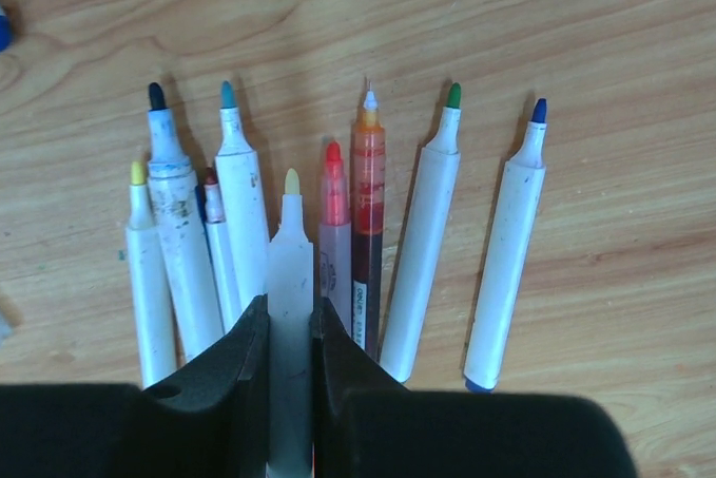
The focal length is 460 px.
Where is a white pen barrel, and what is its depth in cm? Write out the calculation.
Location: (151, 298)
Edges: (134, 308), (170, 304)
Span in pixels = √((170 - 134)² + (308 - 304)²) = 36 px
Actual span ≈ 1.3 cm
Distance = focal length · actual span / span in pixels = 460 · 1.3 / 36 = 16.6 cm
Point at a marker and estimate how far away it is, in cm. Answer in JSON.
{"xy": [523, 168], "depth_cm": 14.3}
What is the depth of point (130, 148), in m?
0.14
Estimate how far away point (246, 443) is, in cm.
7.8
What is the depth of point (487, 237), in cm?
16.3
